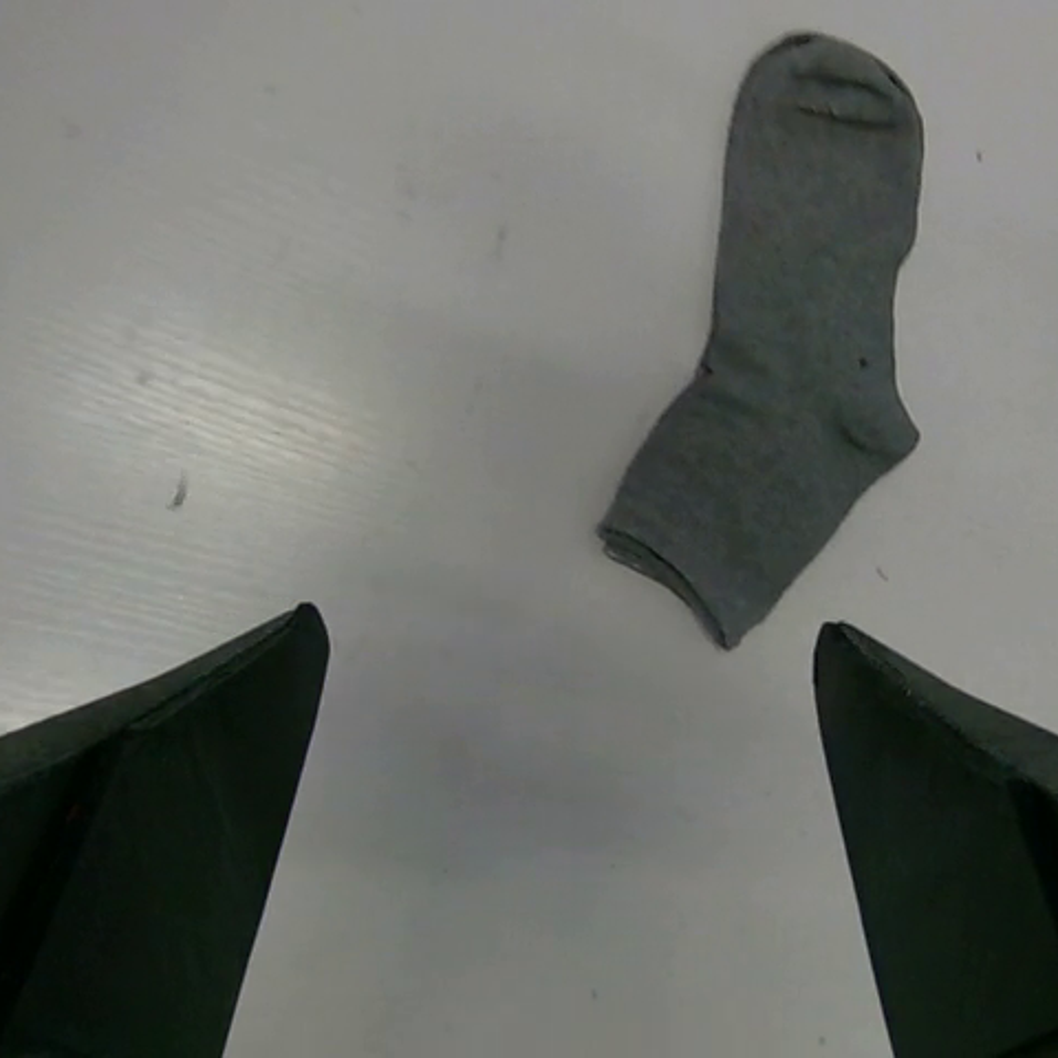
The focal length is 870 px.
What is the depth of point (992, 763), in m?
0.086
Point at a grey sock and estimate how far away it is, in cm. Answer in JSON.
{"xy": [790, 419], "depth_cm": 35.0}
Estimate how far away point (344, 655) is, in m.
0.303
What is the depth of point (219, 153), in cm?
29.1
